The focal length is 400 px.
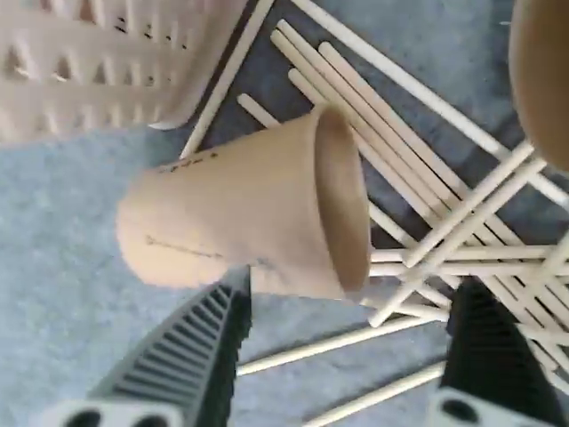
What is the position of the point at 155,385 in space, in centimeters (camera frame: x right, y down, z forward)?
(-2.6, 3.4, 8.1)

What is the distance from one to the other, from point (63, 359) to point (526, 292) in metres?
0.257

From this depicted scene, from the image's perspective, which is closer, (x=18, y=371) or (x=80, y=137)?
(x=80, y=137)

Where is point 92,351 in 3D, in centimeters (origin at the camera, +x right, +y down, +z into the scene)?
(-11.4, 8.1, 23.9)

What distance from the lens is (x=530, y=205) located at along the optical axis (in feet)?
0.586

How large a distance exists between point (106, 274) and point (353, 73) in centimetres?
16.7

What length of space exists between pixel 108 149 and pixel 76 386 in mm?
151

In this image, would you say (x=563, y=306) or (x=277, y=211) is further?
(x=563, y=306)

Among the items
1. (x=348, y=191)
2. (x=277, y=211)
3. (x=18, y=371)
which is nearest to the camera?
(x=277, y=211)

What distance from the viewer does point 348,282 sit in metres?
0.164

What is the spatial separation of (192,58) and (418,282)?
144mm

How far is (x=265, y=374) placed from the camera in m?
0.225

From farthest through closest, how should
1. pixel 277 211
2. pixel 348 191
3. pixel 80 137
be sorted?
pixel 80 137
pixel 348 191
pixel 277 211

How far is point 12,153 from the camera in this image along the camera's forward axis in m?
0.213

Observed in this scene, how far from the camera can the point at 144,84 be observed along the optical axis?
15.3cm

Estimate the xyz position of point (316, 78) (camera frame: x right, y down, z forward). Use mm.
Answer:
(14, -60, 175)

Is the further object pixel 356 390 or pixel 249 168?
pixel 356 390

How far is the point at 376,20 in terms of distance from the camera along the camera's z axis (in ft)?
0.558

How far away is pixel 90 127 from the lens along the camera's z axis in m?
0.138

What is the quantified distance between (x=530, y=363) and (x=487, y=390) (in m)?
0.015

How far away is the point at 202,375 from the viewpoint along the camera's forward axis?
8.4 centimetres

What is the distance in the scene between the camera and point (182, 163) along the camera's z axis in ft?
0.545
